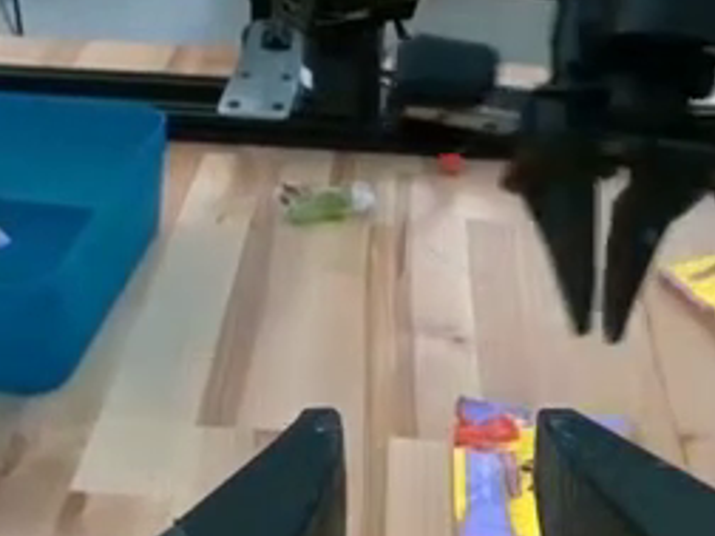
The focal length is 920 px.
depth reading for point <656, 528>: 7 centimetres
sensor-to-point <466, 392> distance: 44 centimetres
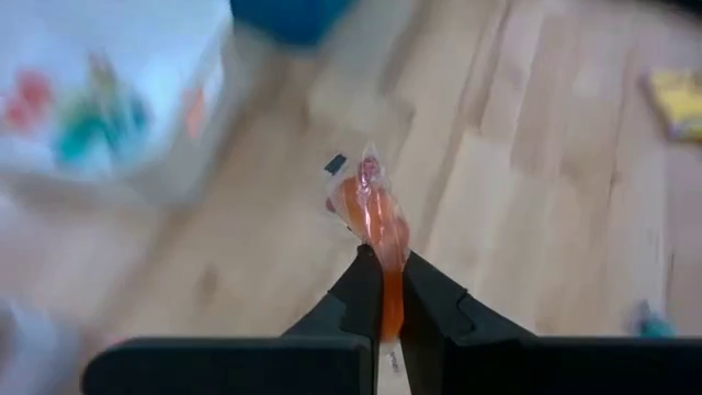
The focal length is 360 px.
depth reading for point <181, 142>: 20 centimetres
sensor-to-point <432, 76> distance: 32 centimetres
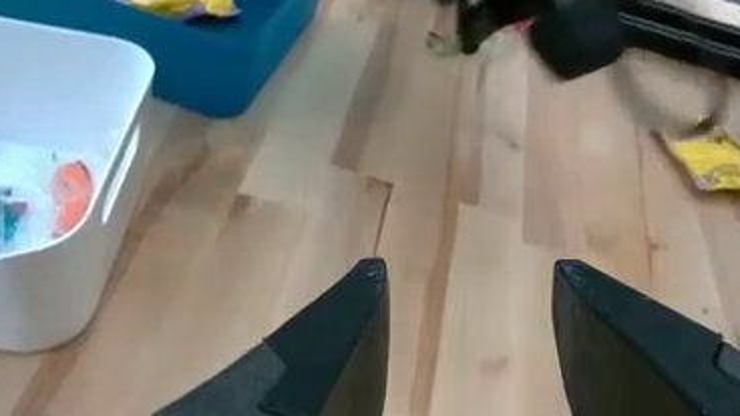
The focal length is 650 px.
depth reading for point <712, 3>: 73 centimetres
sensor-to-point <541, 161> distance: 47 centimetres
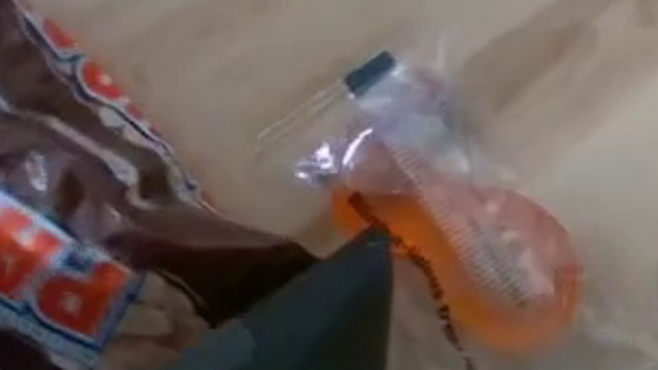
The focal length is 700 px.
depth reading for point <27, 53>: 11 centimetres
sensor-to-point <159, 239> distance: 10 centimetres
